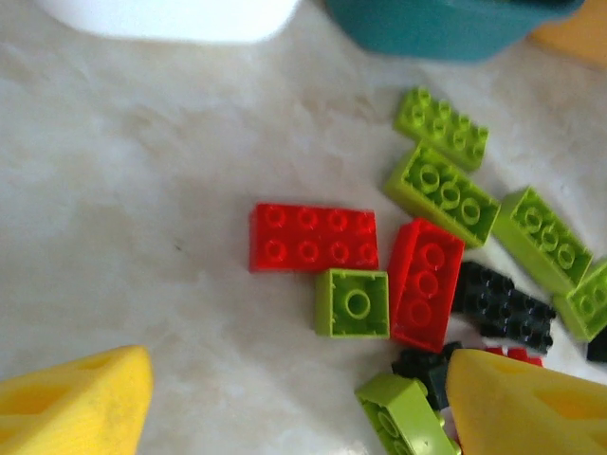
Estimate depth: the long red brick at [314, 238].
18.0 centimeters
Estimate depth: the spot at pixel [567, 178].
28.1 centimeters
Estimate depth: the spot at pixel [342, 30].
24.2 centimeters
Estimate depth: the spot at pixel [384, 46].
23.1 centimeters
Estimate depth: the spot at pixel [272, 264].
17.1 centimeters
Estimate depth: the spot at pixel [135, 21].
17.4 centimeters
